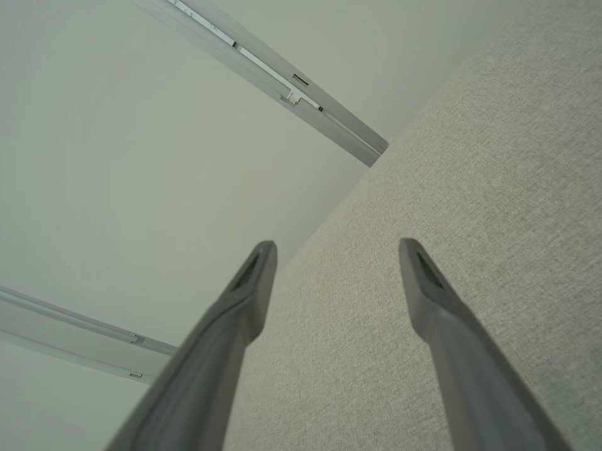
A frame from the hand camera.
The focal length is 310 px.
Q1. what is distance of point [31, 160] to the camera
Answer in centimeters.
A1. 77.1 cm

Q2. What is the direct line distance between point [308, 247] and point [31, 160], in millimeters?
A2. 745 mm

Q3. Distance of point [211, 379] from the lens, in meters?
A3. 0.066 m

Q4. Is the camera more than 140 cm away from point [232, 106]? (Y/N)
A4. N

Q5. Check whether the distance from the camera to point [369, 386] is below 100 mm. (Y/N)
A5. N

